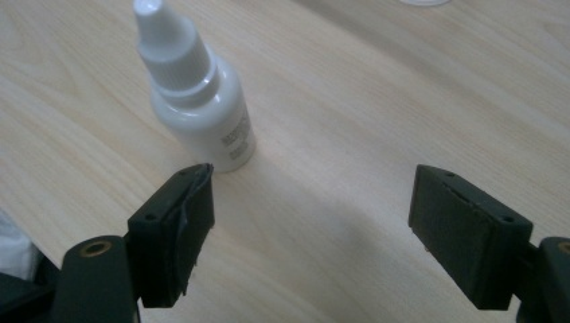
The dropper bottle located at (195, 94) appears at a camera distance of 8.2 centimeters.
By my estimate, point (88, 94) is 15.1 centimeters from the camera.
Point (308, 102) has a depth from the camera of 14.7 centimeters.
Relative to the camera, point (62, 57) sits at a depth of 15.8 centimeters.
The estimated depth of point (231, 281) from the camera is 12.3 centimeters.
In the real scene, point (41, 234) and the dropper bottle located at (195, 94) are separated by 10.9 centimeters, point to point.
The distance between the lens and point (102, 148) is 14.2 centimeters.
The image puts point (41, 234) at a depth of 13.0 centimeters.
